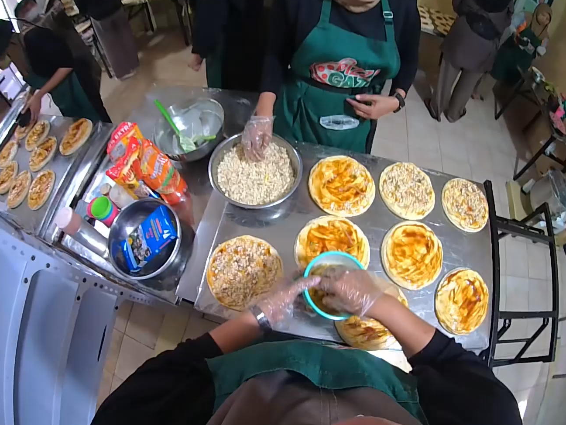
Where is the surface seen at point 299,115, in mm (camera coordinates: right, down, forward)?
(55, -313, 826)

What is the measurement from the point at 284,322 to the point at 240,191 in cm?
40.5

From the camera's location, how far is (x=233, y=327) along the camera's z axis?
1.431ft

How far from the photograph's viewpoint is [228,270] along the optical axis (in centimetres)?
67.2

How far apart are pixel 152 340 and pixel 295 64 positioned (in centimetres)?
150.6

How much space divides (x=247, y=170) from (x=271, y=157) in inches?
3.31

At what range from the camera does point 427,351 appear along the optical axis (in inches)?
14.28

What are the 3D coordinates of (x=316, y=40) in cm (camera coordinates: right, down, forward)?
(8.8, -44.0, 58.4)

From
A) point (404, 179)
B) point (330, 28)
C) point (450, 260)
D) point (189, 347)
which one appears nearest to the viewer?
point (189, 347)

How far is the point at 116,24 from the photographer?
1.910m

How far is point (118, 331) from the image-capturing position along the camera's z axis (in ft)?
4.290

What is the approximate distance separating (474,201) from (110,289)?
1.156m

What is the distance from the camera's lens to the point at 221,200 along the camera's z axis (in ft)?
2.574

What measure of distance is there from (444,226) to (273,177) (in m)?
0.568

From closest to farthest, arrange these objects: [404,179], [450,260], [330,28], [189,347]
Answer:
[189,347] < [330,28] < [450,260] < [404,179]

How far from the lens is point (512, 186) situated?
1650mm

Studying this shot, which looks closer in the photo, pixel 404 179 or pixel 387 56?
pixel 387 56

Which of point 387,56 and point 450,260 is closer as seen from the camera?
point 387,56

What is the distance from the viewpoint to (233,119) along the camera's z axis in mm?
1011

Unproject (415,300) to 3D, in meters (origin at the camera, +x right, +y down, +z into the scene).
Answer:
(0.373, 0.254, 0.663)

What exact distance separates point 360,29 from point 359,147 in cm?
44.5

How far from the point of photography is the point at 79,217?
23.45 inches

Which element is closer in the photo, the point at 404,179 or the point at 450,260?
the point at 450,260
